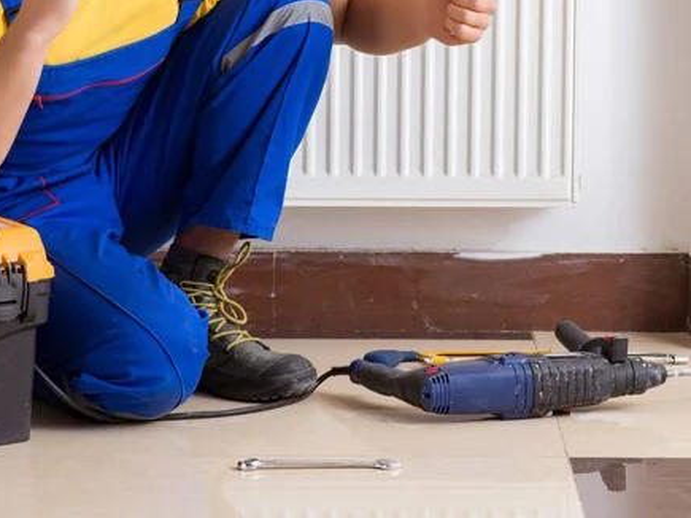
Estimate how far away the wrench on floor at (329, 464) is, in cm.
362.5
